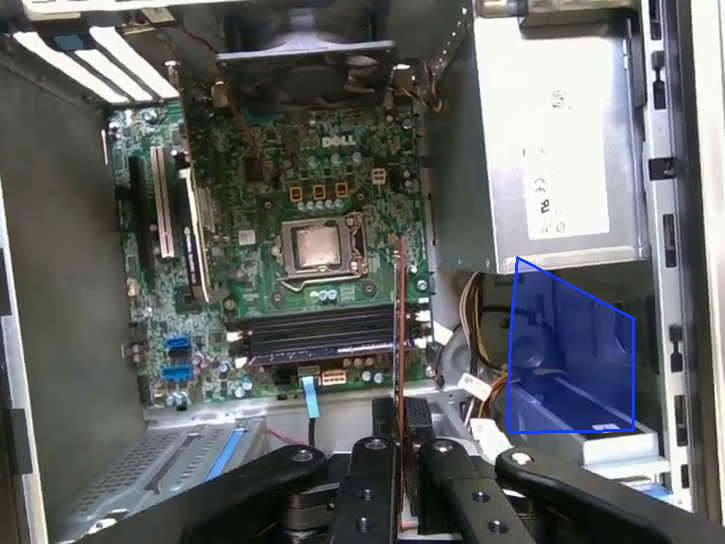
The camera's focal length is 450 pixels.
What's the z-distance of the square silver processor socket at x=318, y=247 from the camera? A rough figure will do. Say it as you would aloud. three hundred sixty-four millimetres
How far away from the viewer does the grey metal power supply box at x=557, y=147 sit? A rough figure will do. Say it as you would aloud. two hundred thirty millimetres
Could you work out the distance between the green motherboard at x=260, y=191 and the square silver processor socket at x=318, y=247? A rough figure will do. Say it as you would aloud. sixty-six millimetres
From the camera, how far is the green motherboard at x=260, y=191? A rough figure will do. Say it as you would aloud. three hundred sixty-six millimetres
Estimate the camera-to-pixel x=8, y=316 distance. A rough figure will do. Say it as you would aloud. two hundred eleven millimetres
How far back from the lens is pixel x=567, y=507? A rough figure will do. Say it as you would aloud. ninety-two millimetres
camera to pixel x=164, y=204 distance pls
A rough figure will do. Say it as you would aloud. three hundred forty-nine millimetres
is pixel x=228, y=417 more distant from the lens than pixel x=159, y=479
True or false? true
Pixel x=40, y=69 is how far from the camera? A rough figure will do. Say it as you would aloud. two hundred eighty-two millimetres
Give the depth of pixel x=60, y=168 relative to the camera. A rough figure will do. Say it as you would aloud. two hundred ninety-eight millimetres
